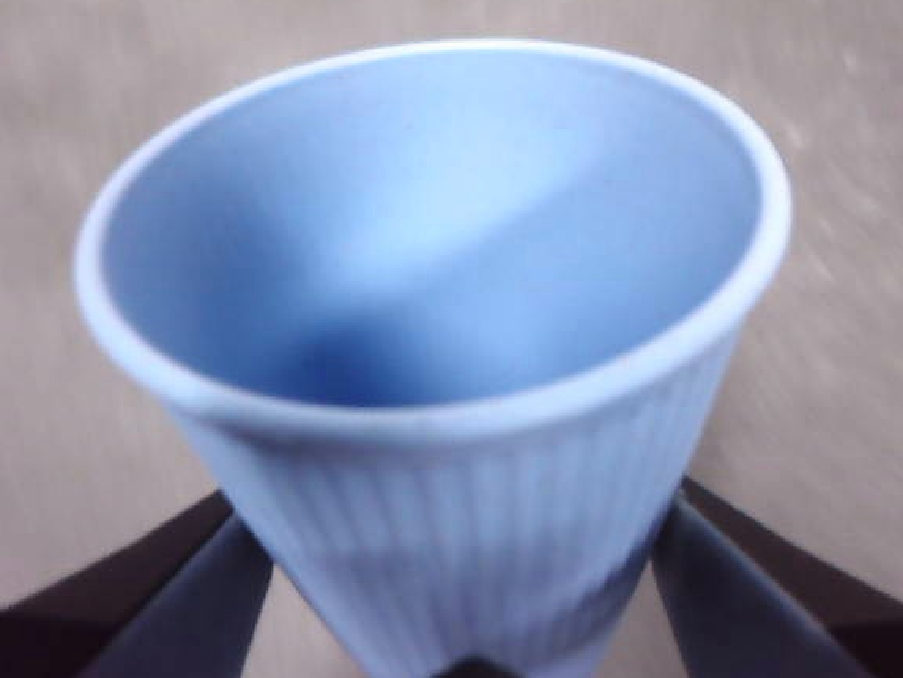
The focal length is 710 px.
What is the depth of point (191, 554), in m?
0.09
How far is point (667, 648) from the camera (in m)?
0.21
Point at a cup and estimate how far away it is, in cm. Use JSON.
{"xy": [432, 287], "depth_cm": 13.2}
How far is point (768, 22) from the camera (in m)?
0.41
